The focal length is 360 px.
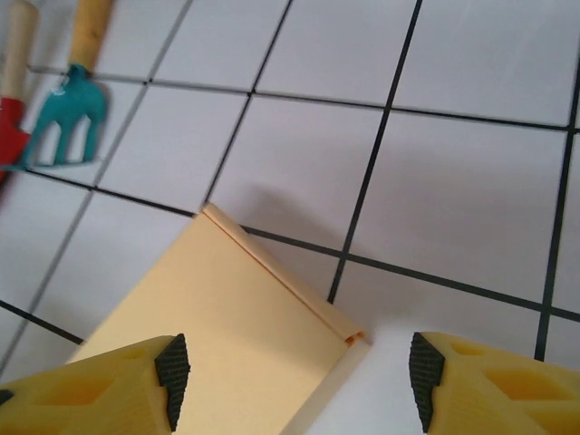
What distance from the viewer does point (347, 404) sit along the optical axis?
0.18 meters

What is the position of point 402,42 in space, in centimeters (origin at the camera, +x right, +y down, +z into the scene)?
(7.7, -12.2, 24.2)

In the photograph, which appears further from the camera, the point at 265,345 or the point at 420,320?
the point at 420,320

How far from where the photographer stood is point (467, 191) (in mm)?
197

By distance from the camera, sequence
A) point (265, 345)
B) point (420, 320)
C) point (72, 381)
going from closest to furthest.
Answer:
point (72, 381), point (265, 345), point (420, 320)

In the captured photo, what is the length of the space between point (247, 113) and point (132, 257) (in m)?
0.13

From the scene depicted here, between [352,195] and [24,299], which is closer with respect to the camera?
[352,195]

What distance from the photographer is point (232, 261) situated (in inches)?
6.82

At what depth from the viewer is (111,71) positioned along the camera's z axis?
1.036 ft

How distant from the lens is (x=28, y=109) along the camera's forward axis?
12.91 inches

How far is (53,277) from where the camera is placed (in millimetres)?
254

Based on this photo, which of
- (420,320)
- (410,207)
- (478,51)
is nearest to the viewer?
(420,320)

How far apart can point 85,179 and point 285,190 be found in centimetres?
16.6

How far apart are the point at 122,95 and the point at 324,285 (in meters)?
0.24

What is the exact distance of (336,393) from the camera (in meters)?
0.18

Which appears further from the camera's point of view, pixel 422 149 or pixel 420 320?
pixel 422 149

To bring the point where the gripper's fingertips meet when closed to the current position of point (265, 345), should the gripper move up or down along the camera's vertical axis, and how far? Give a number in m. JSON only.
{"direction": "down", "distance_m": 0.020}

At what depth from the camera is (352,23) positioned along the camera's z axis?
26.0 cm

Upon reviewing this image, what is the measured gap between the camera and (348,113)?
9.23 inches

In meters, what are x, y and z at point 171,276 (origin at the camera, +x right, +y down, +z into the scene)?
(-0.059, 0.028, 0.179)

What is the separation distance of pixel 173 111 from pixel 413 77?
0.18m

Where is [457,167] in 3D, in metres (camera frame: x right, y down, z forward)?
(0.095, -0.031, 0.203)

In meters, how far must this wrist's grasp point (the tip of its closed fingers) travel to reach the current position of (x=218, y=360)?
0.08

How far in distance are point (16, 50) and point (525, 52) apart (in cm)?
40.2

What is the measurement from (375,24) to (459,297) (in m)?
0.20

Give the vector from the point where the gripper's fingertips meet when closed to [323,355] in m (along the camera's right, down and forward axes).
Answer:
(0.012, 0.021, 0.055)

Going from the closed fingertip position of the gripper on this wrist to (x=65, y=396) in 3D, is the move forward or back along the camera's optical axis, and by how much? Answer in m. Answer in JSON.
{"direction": "back", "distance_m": 0.026}
